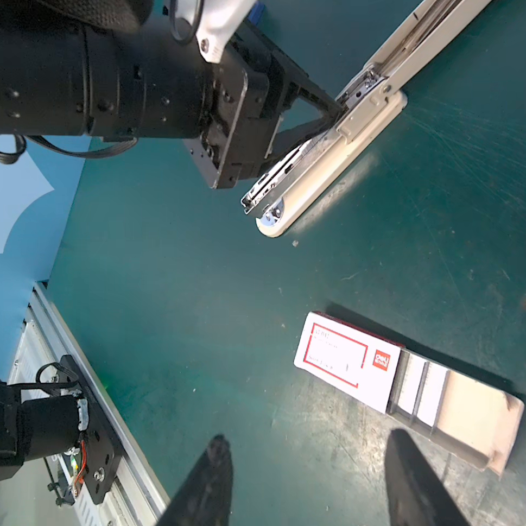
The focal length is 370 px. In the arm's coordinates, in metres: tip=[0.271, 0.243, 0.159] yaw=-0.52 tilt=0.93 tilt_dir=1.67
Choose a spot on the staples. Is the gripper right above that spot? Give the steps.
Staples: at (419, 395)
Where the gripper would land: (454, 391)
Gap right in the picture: about -0.019 m
Gap up in the picture: about -0.003 m
Picture right, in the arm's axes = (cos(yaw), sin(yaw)) = (cos(-0.52), sin(-0.52)) = (0.868, -0.497)
Picture up, in the arm's axes = (-sin(yaw), cos(yaw)) = (0.497, 0.868)
Move = gap right * picture right + gap up * picture up = -0.019 * (0.868, -0.497) + (-0.003) * (0.497, 0.868) = (-0.018, 0.007) m
Target = tip + move = (0.271, 0.243) + (-0.018, 0.007) = (0.253, 0.250) m
Distance to move = sqrt((-0.018)^2 + 0.007^2) = 0.019 m
Lined up (within 0.02 m)? 0.019 < 0.02, so yes
